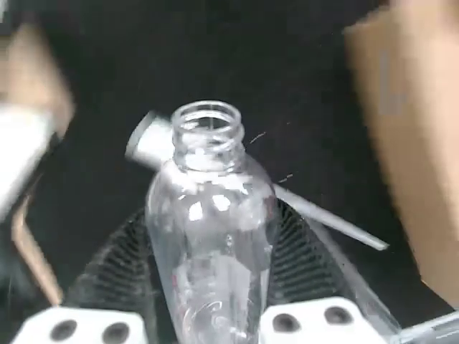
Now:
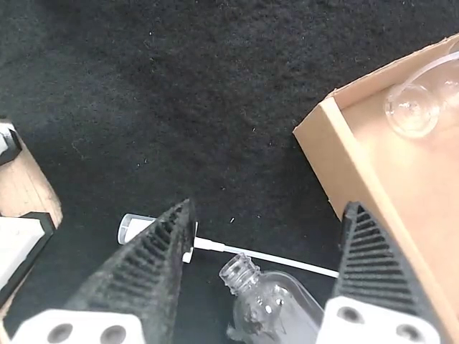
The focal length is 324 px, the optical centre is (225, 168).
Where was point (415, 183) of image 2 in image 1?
out of view
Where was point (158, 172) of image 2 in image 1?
[177, 71]
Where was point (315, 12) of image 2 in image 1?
out of view
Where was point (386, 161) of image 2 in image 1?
[452, 76]
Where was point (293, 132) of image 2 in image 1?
[346, 29]
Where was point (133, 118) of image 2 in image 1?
out of view
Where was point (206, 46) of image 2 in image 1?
out of view
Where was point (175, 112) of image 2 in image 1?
out of view
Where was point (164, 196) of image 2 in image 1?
[183, 100]
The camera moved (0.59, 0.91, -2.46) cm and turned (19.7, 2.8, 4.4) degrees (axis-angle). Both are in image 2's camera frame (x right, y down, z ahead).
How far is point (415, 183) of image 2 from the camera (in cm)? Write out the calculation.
In image 1: out of view, so can't triangulate
Estimated depth ≈ 21.2 cm
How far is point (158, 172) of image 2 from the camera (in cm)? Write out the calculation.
In image 1: (177, 71)
Lens distortion: small
With the camera's turn undone = (177, 71) rotated by (-19.7, -2.8, -4.4) degrees = (160, 189)
Disparity in y = 189 - 172 = 17 px
Pixels from centre = 189 - 168 = 21 px
Depth = (focal length · move down - pixels from centre · move ahead) / disparity = (324 · 0.91 - 21 · (-2.46)) / 17 = (294.84 - (-51.66)) / 17 = 346.5 / 17 = 20.4 cm
